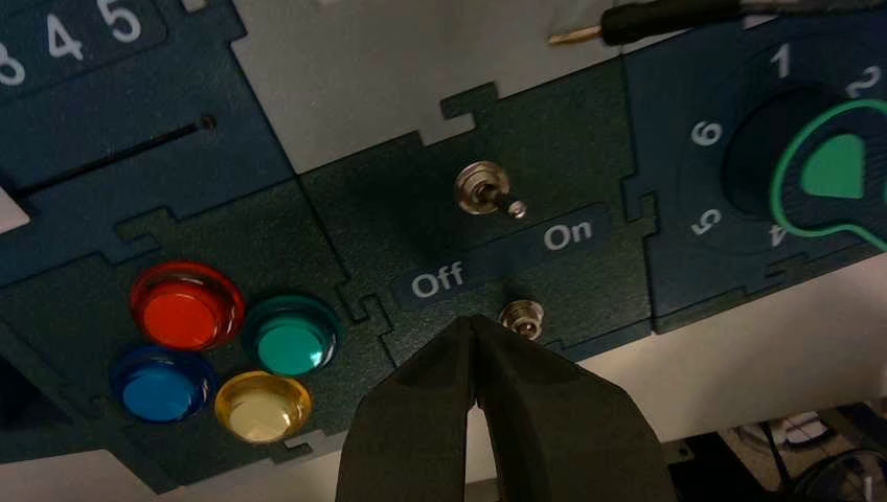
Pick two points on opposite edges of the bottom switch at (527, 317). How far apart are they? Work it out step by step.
Physical size ~ 1.5 cm
Endpoints: (504, 306), (542, 325)
Size in the image = sqrt((542 - 504)**2 + (325 - 306)**2) = 42 px
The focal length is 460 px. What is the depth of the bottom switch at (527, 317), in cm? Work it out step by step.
Distance from the camera = focal length * physical size / size in the image = 460 * 1.5 / 42 = 16.4 cm
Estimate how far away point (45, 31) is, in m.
0.105
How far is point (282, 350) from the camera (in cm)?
14.7
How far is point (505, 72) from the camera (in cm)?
12.6
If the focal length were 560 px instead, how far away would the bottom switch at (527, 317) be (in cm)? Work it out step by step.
Distance from the camera = focal length * physical size / size in the image = 560 * 1.5 / 42 = 20.0 cm
